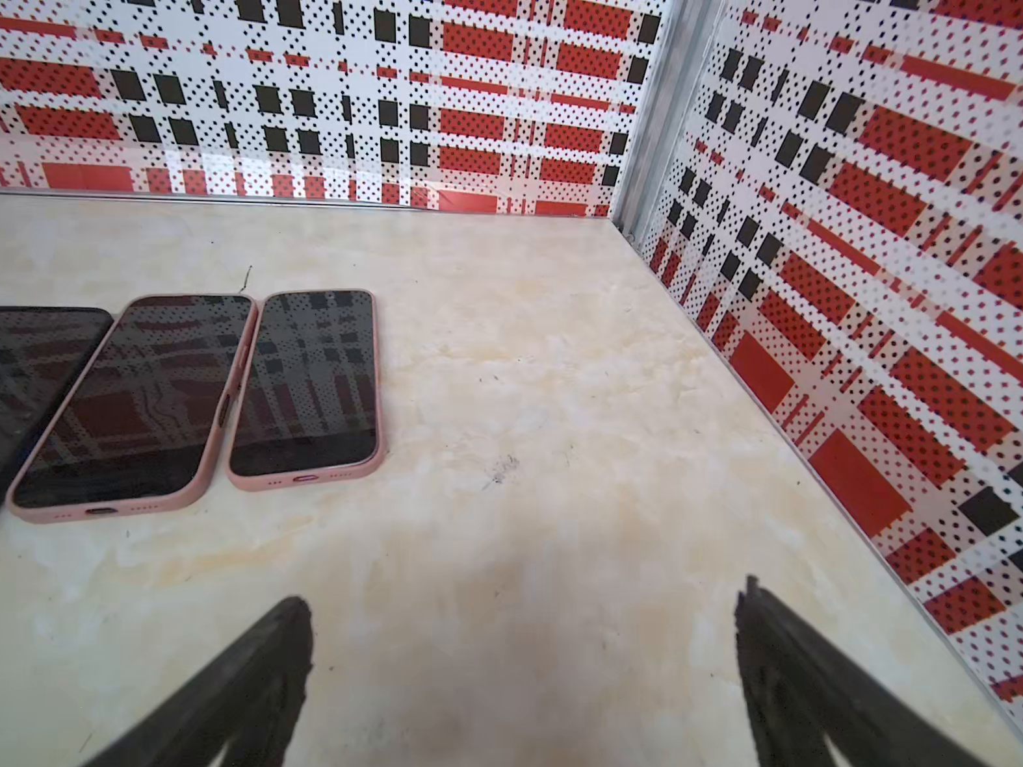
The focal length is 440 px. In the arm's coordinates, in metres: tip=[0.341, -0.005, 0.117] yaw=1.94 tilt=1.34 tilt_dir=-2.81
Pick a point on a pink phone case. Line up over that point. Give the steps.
Pink phone case: at (377, 404)
Going straight down, the gripper lands at: (480, 755)
Gap right in the picture ≈ -0.069 m
Gap up in the picture ≈ 0.144 m
Picture right, in the arm's axes = (cos(yaw), sin(yaw)) = (cos(1.94), sin(1.94)) = (-0.361, 0.933)
Picture up, in the arm's axes = (-sin(yaw), cos(yaw)) = (-0.933, -0.361)
Move = gap right × picture right + gap up × picture up = -0.069 × (-0.361, 0.933) + 0.144 × (-0.933, -0.361) = (-0.109, -0.116) m
New position = tip + move = (0.341, -0.005) + (-0.109, -0.116) = (0.232, -0.121) m
Length of the move = √((-0.109)² + (-0.116)²) = 0.159 m
Lined up to begin with (within 0.02 m)? 0.159 ≥ 0.02, so no
